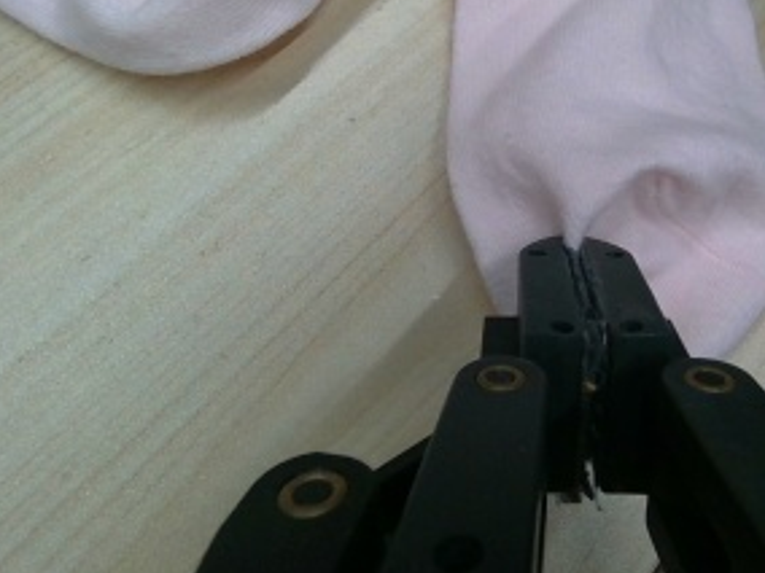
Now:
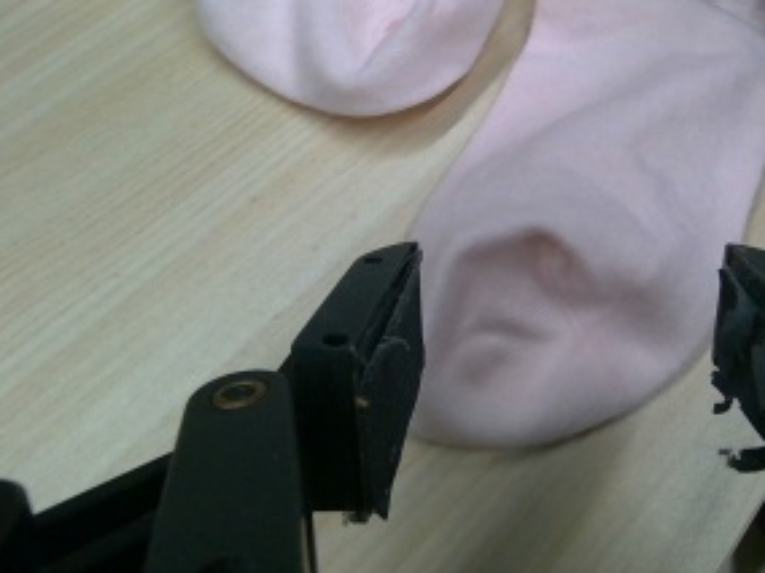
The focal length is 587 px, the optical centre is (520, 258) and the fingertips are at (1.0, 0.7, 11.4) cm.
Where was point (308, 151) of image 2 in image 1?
[81, 118]
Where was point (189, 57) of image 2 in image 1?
out of view
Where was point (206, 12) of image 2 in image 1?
out of view
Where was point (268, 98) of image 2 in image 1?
[19, 34]
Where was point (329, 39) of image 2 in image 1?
out of view
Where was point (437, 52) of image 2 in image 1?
out of view
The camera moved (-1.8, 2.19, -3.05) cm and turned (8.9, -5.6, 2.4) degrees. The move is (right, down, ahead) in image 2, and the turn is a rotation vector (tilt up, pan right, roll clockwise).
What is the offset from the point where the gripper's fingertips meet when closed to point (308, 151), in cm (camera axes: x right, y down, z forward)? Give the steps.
In image 1: (81, 118)
Lens distortion: small
With the camera's turn undone = (81, 118) rotated by (-8.9, 5.6, -2.4) degrees = (169, 233)
Parallax in x = 169 - 308 = -139 px
Pixels from centre = 169 - 520 = -351 px
Depth = (focal length · move right - pixels from centre · move ahead) / parallax = (587 · (-1.8) - (-351) · (-3.05)) / (-139) = (-1056.6 - 1070.55) / (-139) = -2127.15 / (-139) = 15.3 cm
Right of the camera = (x - centre x) · depth / focal length = (308 - 520) · 15.3 / 587 = -5.5 cm
Down from the camera = (y - centre y) · depth / focal length = (151 - 258) · 15.3 / 587 = -2.8 cm
From the fingertips = (right, down, depth) - fingertips = (-5.5, -2.8, 15.3) - (1.0, 0.7, 11.4) = (-6.5, -3.5, 3.9) cm
Is that point where the fingertips would close? no
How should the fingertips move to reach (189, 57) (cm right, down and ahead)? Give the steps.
In image 1: out of view, so can't triangulate
Estimated depth ≈ 15.8 cm
Right of the camera = (x - centre x) · depth / focal length = (189 - 520) · 15.8 / 587 = -8.9 cm
Down from the camera = (y - centre y) · depth / focal length = (57 - 258) · 15.8 / 587 = -5.4 cm
From the fingertips = (right, down, depth) - fingertips = (-8.9, -5.4, 15.8) - (1.0, 0.7, 11.4) = (-9.9, -6.1, 4.4) cm
Is that point where the fingertips would close? no
